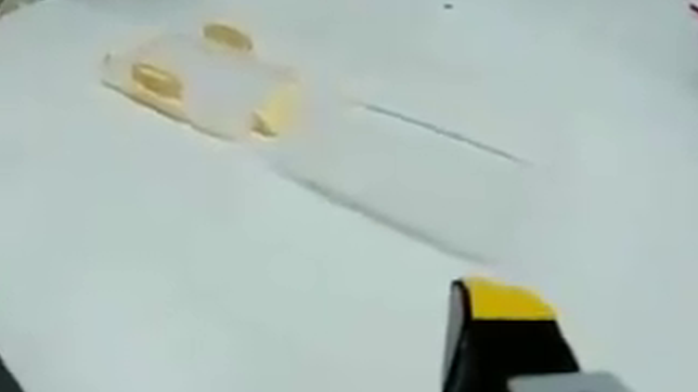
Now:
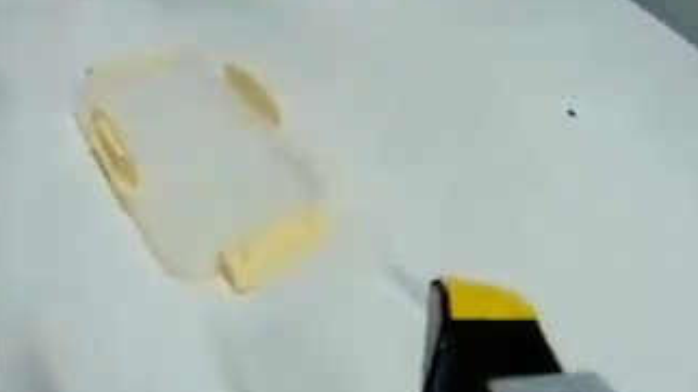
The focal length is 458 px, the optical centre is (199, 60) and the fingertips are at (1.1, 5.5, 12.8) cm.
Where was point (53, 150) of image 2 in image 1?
[98, 107]
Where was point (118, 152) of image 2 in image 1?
[162, 80]
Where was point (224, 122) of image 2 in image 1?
[215, 59]
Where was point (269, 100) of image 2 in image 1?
[242, 36]
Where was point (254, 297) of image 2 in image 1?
[282, 136]
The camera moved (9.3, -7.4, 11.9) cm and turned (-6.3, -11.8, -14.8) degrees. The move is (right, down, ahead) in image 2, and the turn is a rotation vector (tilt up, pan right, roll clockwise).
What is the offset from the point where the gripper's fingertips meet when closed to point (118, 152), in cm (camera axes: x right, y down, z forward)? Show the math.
In image 1: (162, 80)
Lens distortion: small
With the camera's turn undone = (162, 80) rotated by (6.3, 11.8, 14.8) degrees = (258, 32)
Disparity in x = 258 - 118 = 140 px
Pixels from centre = 258 - 199 = 59 px
Depth = (focal length * move right - pixels from centre * move ahead) / disparity = (458 * 9.3 - 59 * 11.9) / 140 = (4259.4 - 702.1) / 140 = 3557.3 / 140 = 25.4 cm
Right of the camera: about -4.6 cm
Down from the camera: about 5.3 cm
Offset = (right, down, depth) - fingertips = (-4.6, 5.3, 25.4) - (1.1, 5.5, 12.8) = (-5.7, -0.2, 12.6) cm
If I closed now, would that point be between the fingertips? no
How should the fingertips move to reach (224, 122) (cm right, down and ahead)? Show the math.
In image 1: (215, 59)
Lens distortion: small
With the camera's turn undone = (215, 59) rotated by (6.3, 11.8, 14.8) degrees = (317, 25)
Disparity in y = 25 - 122 = -97 px
Pixels from centre = 25 - 60 = -35 px
Depth = (focal length * move down - pixels from centre * move ahead) / disparity = (458 * (-7.4) - (-35) * 11.9) / (-97) = (-3389.2 - (-416.5)) / (-97) = -2972.7 / (-97) = 30.6 cm
Right of the camera = (x - centre x) * depth / focal length = (224 - 199) * 30.6 / 458 = 1.7 cm
Down from the camera = (y - centre y) * depth / focal length = (122 - 60) * 30.6 / 458 = 4.1 cm
Offset = (right, down, depth) - fingertips = (1.7, 4.1, 30.6) - (1.1, 5.5, 12.8) = (0.6, -1.4, 17.8) cm
If I closed now, would that point be between the fingertips? no
